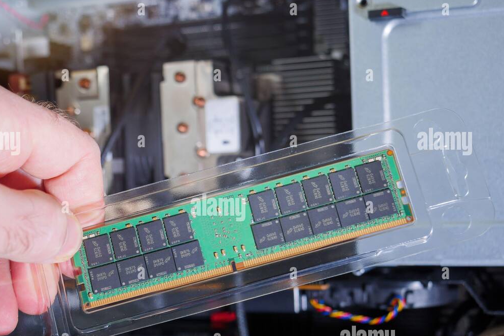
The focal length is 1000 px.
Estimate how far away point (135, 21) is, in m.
0.557
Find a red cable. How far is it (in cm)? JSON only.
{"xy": [11, 9], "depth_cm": 55.4}
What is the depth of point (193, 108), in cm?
50.0
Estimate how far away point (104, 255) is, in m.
0.431
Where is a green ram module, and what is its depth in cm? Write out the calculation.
Pixel: (240, 229)
Opposite edges: (76, 276), (403, 187)
Span in the image = √((403 − 76)² + (276 − 187)²) = 339 px
True span ≈ 14.5 cm
Depth = focal length × true span / span in the image = 1000 × 14.5 / 339 = 42.8 cm
